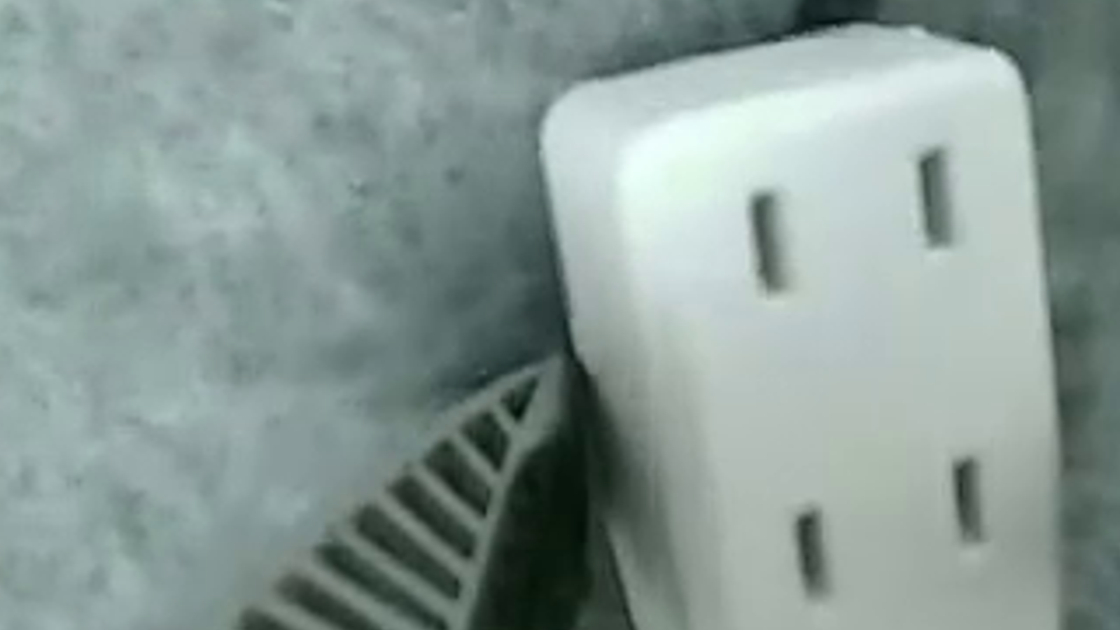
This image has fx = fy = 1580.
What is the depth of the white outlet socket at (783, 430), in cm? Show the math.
Physical span ≈ 3.7 cm
Edge pixels: (607, 461), (1052, 384)
Apparent span = sqrt((1052 - 607)^2 + (461 - 384)^2) = 452 px
Distance from the camera = focal length * physical span / apparent span = 1580 * 3.7 / 452 = 12.9 cm
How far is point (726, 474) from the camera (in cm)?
11.9
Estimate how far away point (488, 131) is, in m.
0.140
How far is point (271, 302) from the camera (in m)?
0.140
